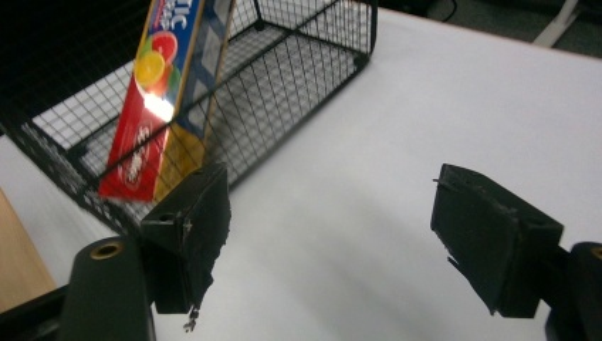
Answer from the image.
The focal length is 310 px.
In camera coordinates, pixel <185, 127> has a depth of 0.24 metres.
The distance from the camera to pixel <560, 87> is 0.30 metres.
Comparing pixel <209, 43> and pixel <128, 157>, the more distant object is pixel <209, 43>.
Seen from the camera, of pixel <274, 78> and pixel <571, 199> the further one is pixel <274, 78>.
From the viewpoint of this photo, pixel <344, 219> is 0.25 metres away.
